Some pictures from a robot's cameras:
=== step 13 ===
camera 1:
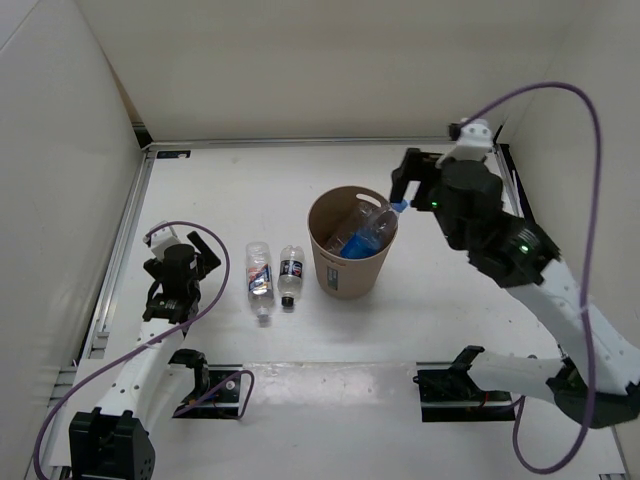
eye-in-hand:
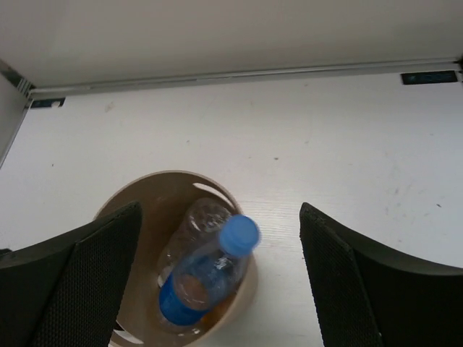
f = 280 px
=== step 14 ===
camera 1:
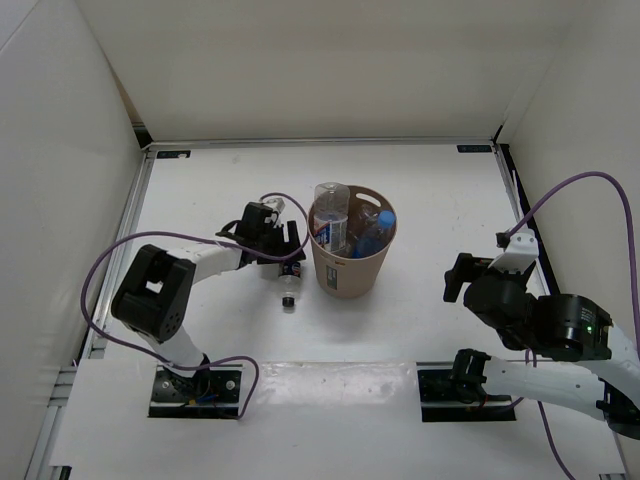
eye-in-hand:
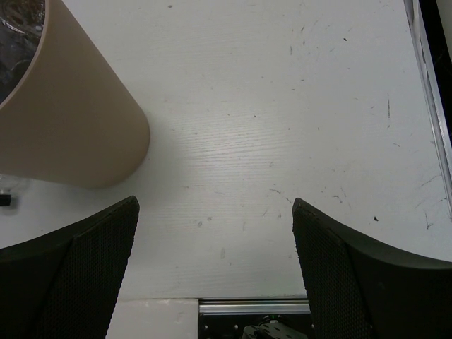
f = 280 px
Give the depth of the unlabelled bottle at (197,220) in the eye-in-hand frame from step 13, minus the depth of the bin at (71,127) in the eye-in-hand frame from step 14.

7.4 cm

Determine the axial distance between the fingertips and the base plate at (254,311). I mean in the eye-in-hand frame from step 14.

0.8 cm

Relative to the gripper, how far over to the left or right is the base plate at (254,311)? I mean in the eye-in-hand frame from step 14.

4.4 cm to the right

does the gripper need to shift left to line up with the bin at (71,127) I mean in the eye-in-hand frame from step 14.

yes

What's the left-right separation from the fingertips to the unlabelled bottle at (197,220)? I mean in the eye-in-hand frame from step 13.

3.3 cm to the left

